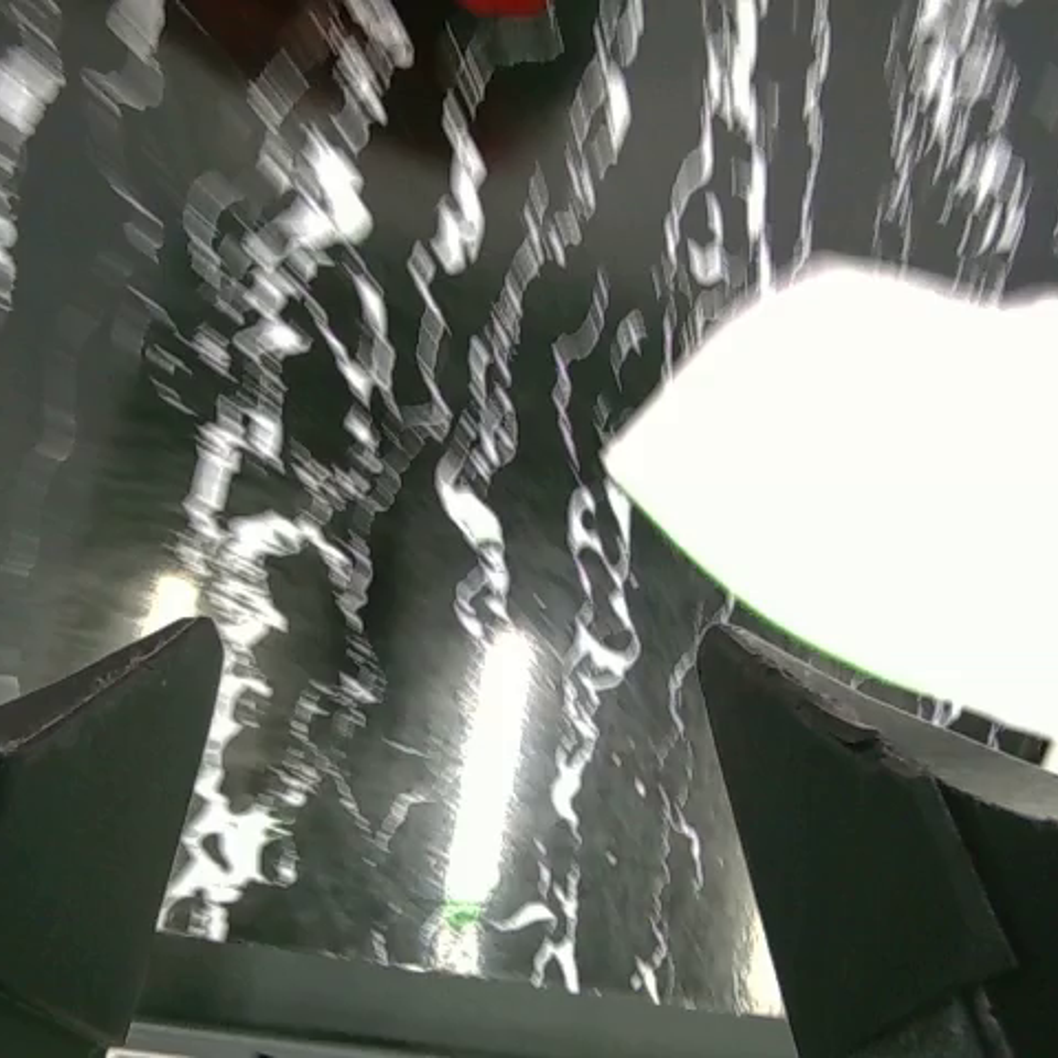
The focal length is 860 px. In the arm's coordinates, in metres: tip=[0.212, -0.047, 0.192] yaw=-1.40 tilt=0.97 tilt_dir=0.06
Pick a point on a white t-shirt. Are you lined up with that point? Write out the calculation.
White t-shirt: pixel (951, 530)
Going straight down, the gripper lands at: (386, 629)
Error right in the image ≈ 0.248 m
Error up in the image ≈ 0.045 m
Image right, in the arm's axes = (cos(yaw), sin(yaw)) = (cos(-1.40), sin(-1.40)) = (0.170, -0.985)
Image up, in the arm's axes = (-sin(yaw), cos(yaw)) = (0.985, 0.170)
Move = error right × image right + error up × image up = 0.248 × (0.170, -0.985) + 0.045 × (0.985, 0.170) = (0.086, -0.237) m
Target = tip + move = (0.212, -0.047) + (0.086, -0.237) = (0.298, -0.284) m
Distance to move = √(0.086² + (-0.237)²) = 0.252 m
Lined up (within 0.02 m)? 0.252 ≥ 0.02, so no
